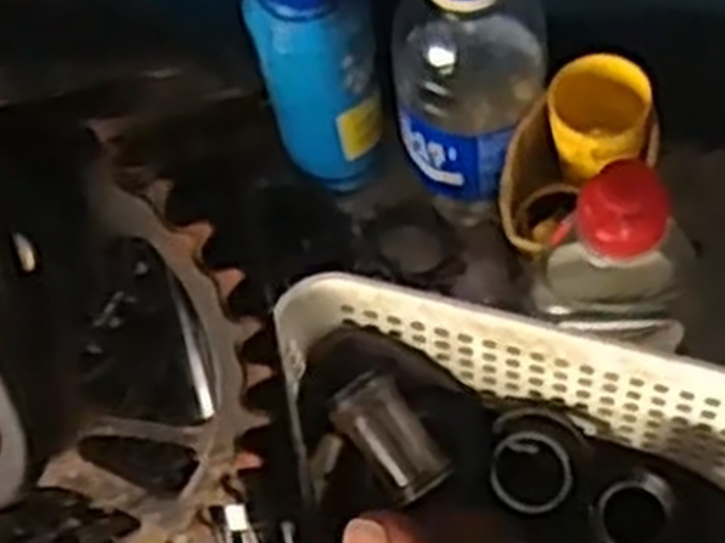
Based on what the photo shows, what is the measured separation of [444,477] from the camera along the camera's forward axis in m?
0.542

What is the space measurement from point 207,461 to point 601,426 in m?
0.270

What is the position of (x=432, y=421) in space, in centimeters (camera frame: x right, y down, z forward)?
(2.9, 6.2, 55.0)

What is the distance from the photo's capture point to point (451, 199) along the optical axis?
0.610 m

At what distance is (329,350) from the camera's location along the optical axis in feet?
1.804

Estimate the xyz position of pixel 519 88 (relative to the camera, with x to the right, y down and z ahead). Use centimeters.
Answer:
(6.3, -7.3, 53.4)

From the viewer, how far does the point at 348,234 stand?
617mm

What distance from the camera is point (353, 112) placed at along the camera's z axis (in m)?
0.575

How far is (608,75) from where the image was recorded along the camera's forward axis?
0.532 m

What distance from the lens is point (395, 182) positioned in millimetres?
629

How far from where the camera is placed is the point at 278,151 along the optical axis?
2.046 ft

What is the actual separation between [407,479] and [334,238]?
126 millimetres

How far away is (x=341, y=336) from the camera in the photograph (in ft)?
1.795

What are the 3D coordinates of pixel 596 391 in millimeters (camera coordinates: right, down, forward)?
(93, 48, 524)

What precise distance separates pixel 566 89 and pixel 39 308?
0.985ft
